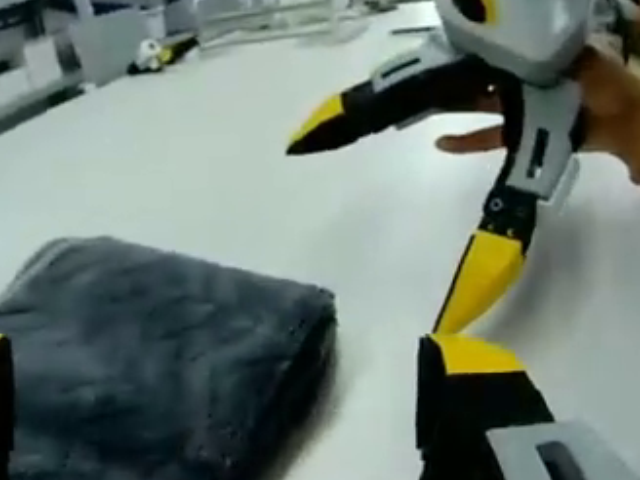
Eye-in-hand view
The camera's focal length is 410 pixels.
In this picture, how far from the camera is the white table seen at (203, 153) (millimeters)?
It's 436 millimeters away.
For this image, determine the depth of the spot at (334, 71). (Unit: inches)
25.6 inches, roughly.
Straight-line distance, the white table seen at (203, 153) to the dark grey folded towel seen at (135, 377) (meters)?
The distance is about 0.335 meters.
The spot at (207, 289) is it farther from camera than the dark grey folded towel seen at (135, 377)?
Yes
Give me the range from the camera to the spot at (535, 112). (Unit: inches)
Roughly 6.6 inches.
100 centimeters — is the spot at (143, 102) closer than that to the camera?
Yes
